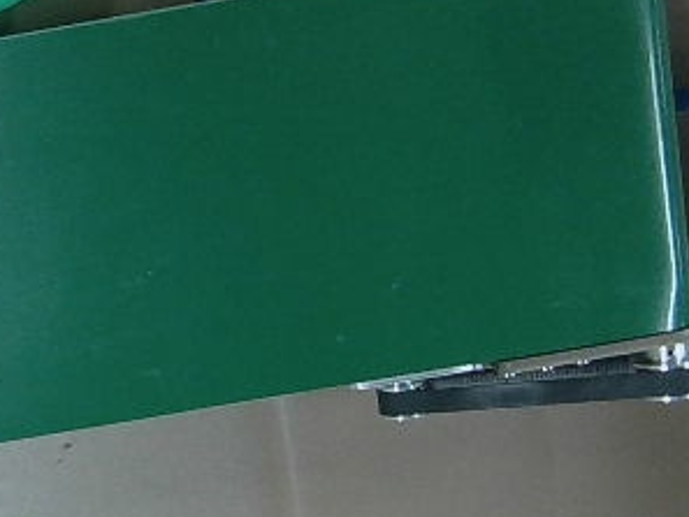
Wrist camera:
- camera-to-spot at pixel (314, 98) distance: 39 centimetres
- depth at the spot at pixel (557, 344): 42 centimetres
- depth to the spot at pixel (323, 237): 40 centimetres
- the spot at pixel (15, 416) depth estimate: 39 centimetres
- the spot at pixel (256, 355)/the spot at pixel (184, 418) closer to camera: the spot at pixel (256, 355)
- camera range to the spot at pixel (574, 279): 42 centimetres
